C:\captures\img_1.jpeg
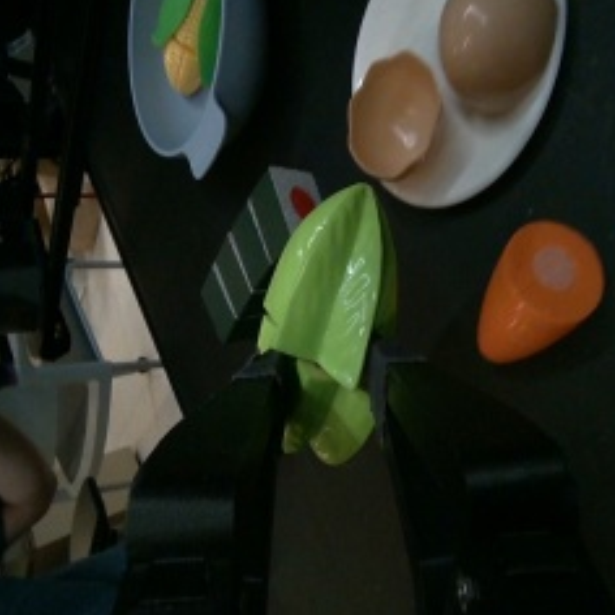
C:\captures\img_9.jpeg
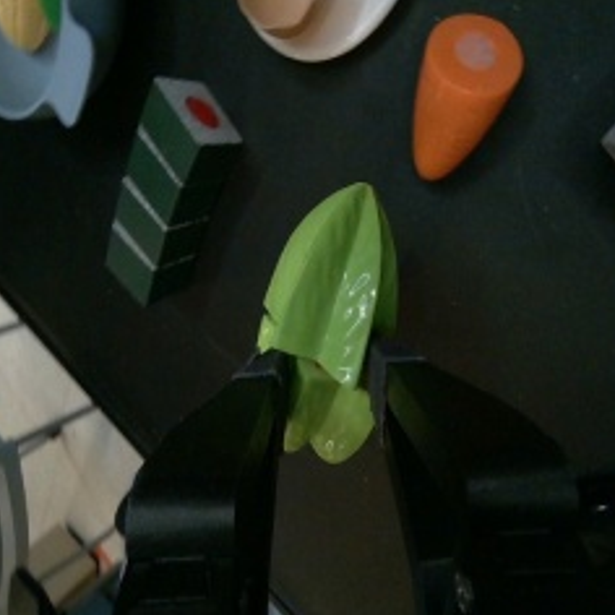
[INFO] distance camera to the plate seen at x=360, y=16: 19.9 cm.
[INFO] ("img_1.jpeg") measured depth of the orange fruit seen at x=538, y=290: 17.3 cm.
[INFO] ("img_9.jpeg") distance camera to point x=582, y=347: 19.7 cm.
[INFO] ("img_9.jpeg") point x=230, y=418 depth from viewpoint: 9.3 cm.
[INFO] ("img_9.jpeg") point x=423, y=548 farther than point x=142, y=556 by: 3.2 cm.
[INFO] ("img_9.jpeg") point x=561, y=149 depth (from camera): 18.4 cm.
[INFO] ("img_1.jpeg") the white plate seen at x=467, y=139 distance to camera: 20.3 cm.
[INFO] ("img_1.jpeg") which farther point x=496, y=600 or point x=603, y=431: Point x=603, y=431.
